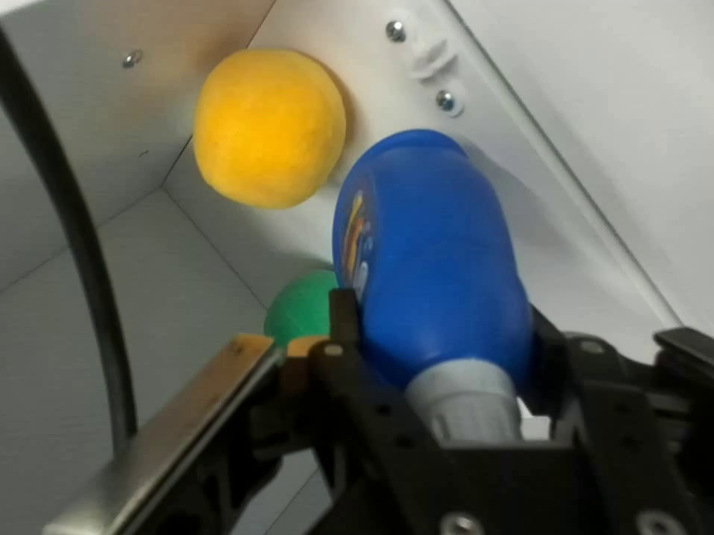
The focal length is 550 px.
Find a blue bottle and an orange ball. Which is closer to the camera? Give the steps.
Blue bottle: at (431, 245), depth ~ 14.4 cm
Orange ball: at (269, 128), depth ~ 21.8 cm
Comparison: 14.4 < 21.8
Closer to the camera: blue bottle
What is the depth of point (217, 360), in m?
0.120
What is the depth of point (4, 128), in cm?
16.6
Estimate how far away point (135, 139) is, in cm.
26.4
